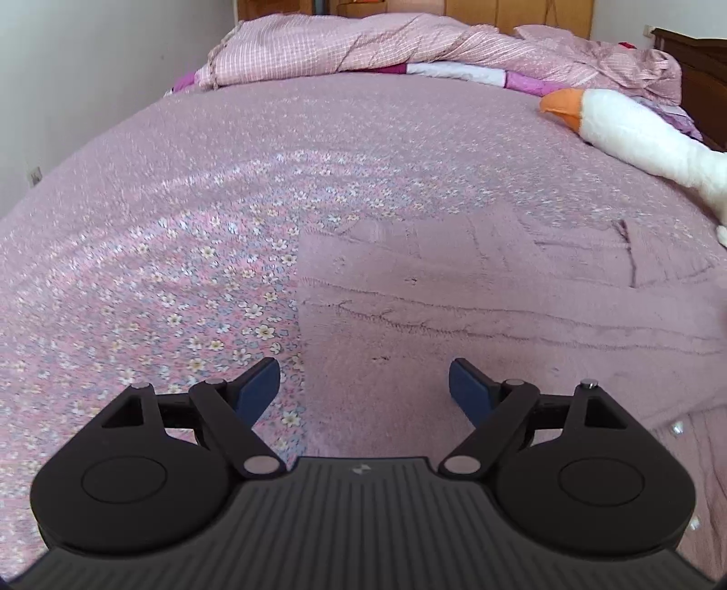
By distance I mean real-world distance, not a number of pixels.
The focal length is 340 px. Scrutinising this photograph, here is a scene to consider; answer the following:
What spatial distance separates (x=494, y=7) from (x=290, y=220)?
8.839ft

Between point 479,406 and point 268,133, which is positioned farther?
point 268,133

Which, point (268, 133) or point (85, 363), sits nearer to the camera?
point (85, 363)

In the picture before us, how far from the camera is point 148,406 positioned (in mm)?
74

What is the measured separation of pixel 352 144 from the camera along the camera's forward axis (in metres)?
0.402

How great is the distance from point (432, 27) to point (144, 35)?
1.951 meters

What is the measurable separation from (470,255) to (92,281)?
0.318 meters

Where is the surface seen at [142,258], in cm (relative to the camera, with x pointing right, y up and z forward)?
(-18.7, 2.2, 24.4)

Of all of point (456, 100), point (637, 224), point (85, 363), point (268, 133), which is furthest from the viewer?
point (456, 100)

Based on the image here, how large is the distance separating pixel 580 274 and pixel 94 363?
0.373 m

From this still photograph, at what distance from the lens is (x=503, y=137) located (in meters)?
0.453

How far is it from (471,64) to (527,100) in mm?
234

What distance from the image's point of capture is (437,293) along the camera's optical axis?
21.8 centimetres

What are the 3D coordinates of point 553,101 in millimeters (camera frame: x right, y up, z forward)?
(365, 352, 510)

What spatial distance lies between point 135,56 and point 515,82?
84.20 inches

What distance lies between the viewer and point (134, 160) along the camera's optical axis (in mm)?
402

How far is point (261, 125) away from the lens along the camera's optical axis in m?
0.461

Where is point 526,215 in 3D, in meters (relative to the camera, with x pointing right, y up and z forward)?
(0.155, 0.066, 0.293)

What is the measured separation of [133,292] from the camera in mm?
219

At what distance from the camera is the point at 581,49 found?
0.847m

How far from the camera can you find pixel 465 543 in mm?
39

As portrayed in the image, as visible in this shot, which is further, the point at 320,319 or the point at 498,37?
the point at 498,37

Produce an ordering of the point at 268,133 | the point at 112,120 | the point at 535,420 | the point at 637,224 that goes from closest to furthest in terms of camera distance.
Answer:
1. the point at 535,420
2. the point at 637,224
3. the point at 268,133
4. the point at 112,120
